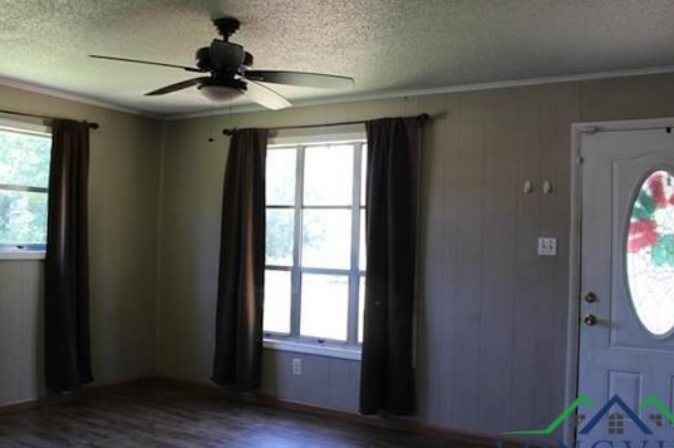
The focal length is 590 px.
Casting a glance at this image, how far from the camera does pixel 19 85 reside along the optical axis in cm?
453

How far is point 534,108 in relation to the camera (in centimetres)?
403

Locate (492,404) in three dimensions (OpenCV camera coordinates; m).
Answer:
(1.08, 1.25, 4.09)

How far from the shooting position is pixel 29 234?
4685mm

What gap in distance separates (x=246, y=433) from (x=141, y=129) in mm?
2968

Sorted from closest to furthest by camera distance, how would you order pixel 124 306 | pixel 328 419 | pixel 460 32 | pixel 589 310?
pixel 460 32 < pixel 589 310 < pixel 328 419 < pixel 124 306

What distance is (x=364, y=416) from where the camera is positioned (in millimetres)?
4485

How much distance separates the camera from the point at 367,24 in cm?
303

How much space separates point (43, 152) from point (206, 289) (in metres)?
1.77

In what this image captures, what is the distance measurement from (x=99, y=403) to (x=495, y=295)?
3266 mm

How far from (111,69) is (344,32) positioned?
6.00 ft

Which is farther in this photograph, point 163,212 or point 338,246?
point 163,212

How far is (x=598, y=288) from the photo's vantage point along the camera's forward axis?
3.79m

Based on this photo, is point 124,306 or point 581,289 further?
point 124,306

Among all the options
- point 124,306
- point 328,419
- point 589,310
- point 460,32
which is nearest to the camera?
point 460,32

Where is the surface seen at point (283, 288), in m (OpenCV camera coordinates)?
(-0.46, 0.54, 5.02)

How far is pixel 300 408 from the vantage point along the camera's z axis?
188 inches

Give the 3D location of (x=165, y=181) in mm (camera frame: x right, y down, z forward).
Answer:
(-1657, -411, 5684)

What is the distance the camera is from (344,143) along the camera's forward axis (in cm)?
475

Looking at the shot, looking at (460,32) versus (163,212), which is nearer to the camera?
(460,32)

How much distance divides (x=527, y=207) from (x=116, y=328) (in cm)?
367

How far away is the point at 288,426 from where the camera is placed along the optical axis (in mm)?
4387

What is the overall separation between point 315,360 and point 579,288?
2.09 meters
